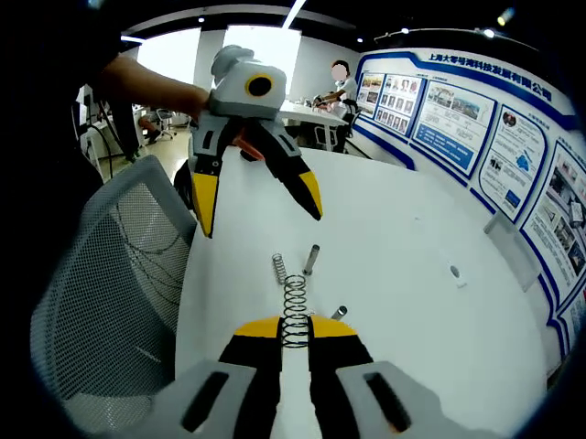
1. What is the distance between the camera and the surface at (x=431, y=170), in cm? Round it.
Close to 204 cm.
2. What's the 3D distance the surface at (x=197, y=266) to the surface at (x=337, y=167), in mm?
approx 596 mm
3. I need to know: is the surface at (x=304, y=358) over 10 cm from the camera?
yes
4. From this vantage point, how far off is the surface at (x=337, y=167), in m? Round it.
Somewhere near 0.69 m.
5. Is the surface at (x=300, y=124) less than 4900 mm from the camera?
yes
